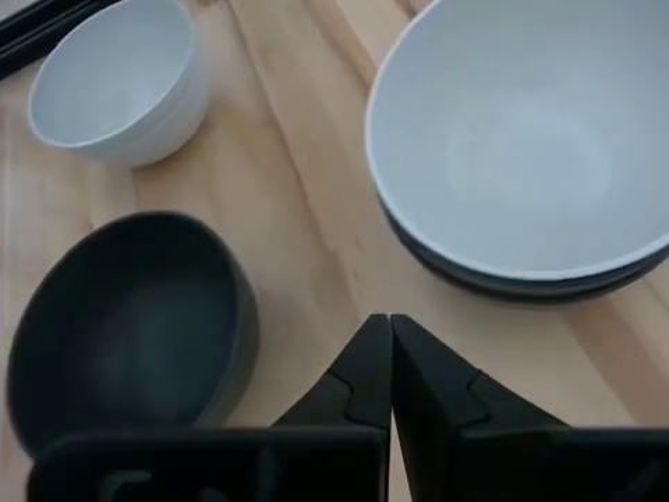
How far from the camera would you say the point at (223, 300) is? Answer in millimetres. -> I'd estimate 292 millimetres.
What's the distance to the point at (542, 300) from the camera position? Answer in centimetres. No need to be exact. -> Close to 19 centimetres.
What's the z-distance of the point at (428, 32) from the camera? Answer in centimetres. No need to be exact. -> Estimated at 21 centimetres.
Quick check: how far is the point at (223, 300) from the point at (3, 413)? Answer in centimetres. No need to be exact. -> It's about 20 centimetres.
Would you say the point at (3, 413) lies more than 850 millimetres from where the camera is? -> nope
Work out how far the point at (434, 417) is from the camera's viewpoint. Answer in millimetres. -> I'd estimate 68 millimetres.
